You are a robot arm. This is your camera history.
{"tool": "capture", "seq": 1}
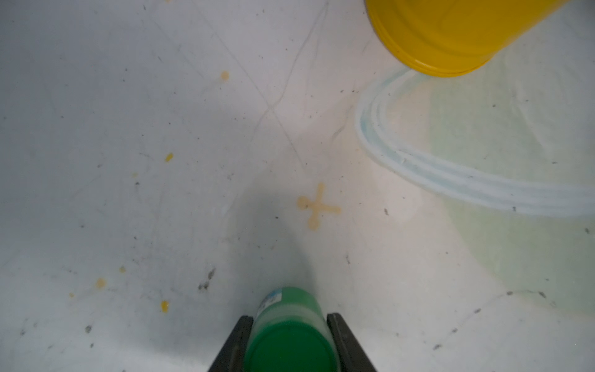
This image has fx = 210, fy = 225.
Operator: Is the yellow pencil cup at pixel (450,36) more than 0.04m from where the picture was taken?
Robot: Yep.
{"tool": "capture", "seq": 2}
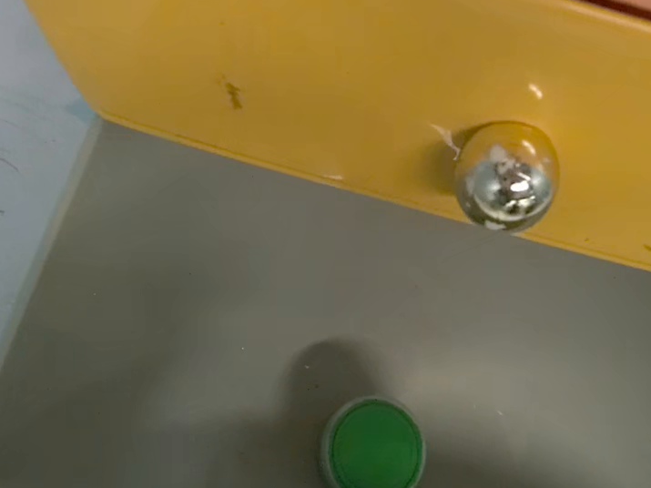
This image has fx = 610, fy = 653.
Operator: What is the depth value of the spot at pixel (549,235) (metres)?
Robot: Depth: 0.165m.
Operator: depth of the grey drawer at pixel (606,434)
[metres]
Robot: Depth: 0.155m.
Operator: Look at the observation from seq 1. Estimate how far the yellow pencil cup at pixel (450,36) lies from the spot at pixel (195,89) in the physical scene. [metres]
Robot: My estimate is 0.125m.
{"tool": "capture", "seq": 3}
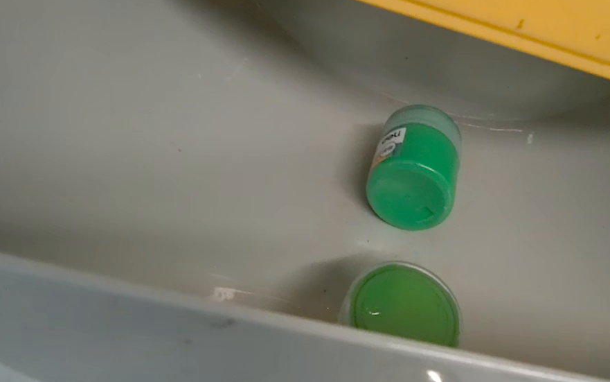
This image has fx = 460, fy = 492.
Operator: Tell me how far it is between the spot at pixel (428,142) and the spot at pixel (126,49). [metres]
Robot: roughly 0.095m
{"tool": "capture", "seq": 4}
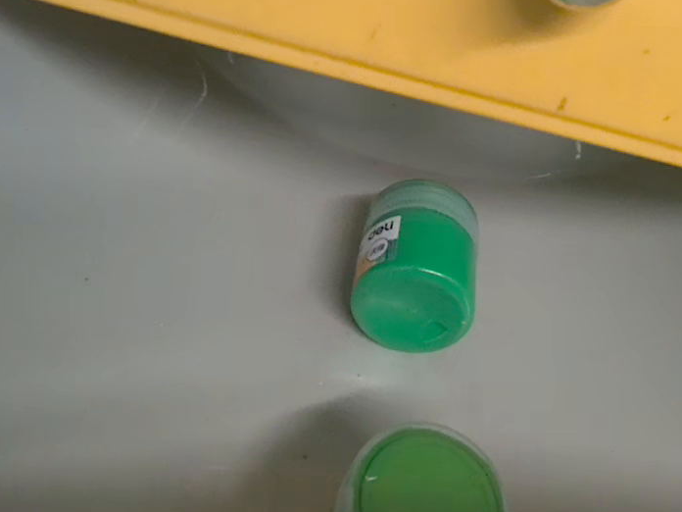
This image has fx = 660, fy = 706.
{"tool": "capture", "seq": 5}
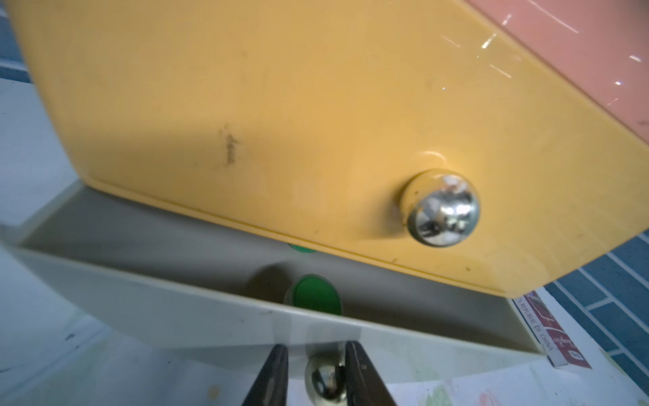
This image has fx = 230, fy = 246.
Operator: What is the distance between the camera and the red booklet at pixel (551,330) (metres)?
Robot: That's 0.290m.
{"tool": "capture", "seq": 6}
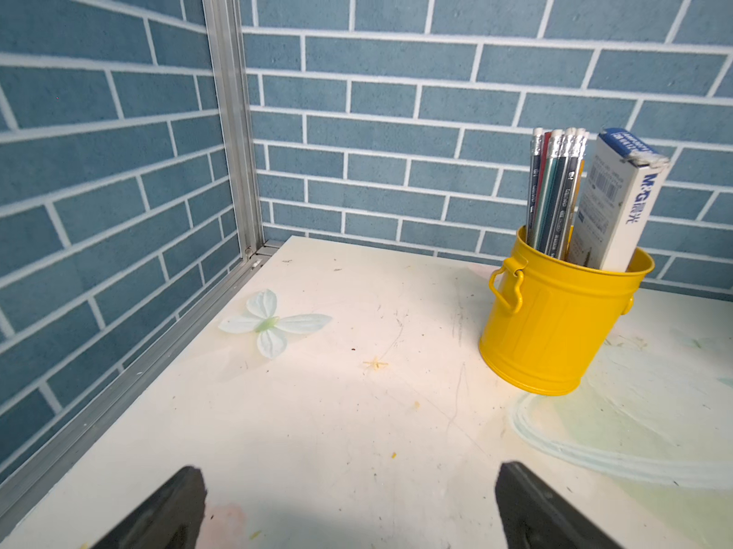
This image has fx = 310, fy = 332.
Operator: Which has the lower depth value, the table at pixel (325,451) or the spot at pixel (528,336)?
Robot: That would be the table at pixel (325,451).
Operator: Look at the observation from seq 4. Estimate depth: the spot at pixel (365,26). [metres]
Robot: It's 0.117m away.
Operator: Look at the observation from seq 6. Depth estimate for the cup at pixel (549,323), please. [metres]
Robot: Around 0.242m.
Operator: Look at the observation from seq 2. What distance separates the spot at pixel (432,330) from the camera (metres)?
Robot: Somewhere near 0.161m.
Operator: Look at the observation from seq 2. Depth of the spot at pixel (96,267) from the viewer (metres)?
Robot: Roughly 0.163m from the viewpoint.
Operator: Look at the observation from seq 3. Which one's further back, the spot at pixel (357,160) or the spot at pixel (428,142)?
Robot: The spot at pixel (357,160) is further.
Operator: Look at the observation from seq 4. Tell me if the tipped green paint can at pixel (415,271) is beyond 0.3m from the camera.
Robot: Nope.
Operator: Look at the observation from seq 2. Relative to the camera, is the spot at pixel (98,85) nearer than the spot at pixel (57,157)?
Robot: Yep.
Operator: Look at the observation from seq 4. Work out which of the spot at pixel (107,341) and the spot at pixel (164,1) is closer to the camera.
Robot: The nearer one is the spot at pixel (164,1).
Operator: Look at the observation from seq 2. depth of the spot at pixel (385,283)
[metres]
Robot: I'd say 0.164m.
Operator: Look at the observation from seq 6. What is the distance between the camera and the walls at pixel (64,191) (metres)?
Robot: About 0.258m from the camera.
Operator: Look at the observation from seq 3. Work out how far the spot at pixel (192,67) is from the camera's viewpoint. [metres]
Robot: The spot at pixel (192,67) sits about 0.172m away.
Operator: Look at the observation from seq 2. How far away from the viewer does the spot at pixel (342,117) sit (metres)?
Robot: Maybe 0.142m.
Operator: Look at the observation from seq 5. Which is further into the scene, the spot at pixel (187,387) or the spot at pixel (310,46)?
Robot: That's the spot at pixel (187,387).
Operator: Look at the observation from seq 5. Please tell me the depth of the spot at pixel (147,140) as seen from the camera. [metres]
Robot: Roughly 0.062m.
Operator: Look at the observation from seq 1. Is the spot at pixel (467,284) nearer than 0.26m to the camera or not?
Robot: Yep.
